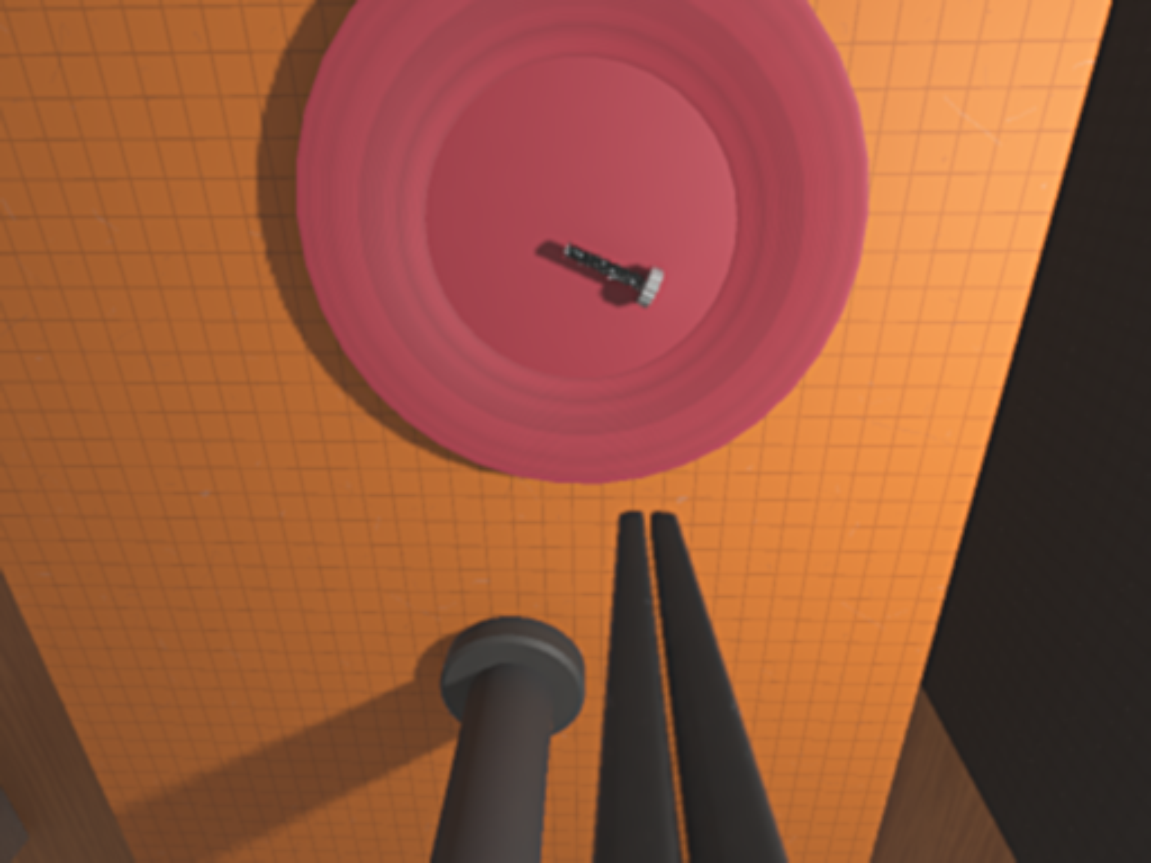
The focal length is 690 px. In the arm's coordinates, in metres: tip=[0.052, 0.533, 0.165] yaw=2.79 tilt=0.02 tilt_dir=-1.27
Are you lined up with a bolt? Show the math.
Bolt: at (619, 273)
Spot straight below the gripper: (621, 271)
Error right in the picture: about -0.001 m
Error up in the picture: about -0.001 m
Picture right, in the arm's axes = (cos(yaw), sin(yaw)) = (cos(2.79), sin(2.79)) = (-0.939, 0.344)
Picture up, in the arm's axes = (-sin(yaw), cos(yaw)) = (-0.344, -0.939)
Move = error right * picture right + error up * picture up = -0.001 * (-0.939, 0.344) + (-0.001) * (-0.344, -0.939) = (0.001, 0.001) m
Target = tip + move = (0.052, 0.533) + (0.001, 0.001) = (0.053, 0.534) m
Distance to move = sqrt(0.001^2 + 0.001^2) = 0.001 m
Lined up (within 0.02 m)? 0.001 < 0.02, so yes
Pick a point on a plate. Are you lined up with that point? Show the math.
Plate: at (605, 165)
Spot straight below the gripper: (621, 271)
Error right in the picture: about -0.007 m
Error up in the picture: about 0.043 m
Picture right, in the arm's axes = (cos(yaw), sin(yaw)) = (cos(2.79), sin(2.79)) = (-0.939, 0.344)
Picture up, in the arm's axes = (-sin(yaw), cos(yaw)) = (-0.344, -0.939)
Move = error right * picture right + error up * picture up = -0.007 * (-0.939, 0.344) + 0.043 * (-0.344, -0.939) = (-0.008, -0.043) m
Target = tip + move = (0.052, 0.533) + (-0.008, -0.043) = (0.044, 0.490) m
Distance to move = sqrt((-0.008)^2 + (-0.043)^2) = 0.044 m
Lined up (within 0.02 m)? 0.044 >= 0.02, so no
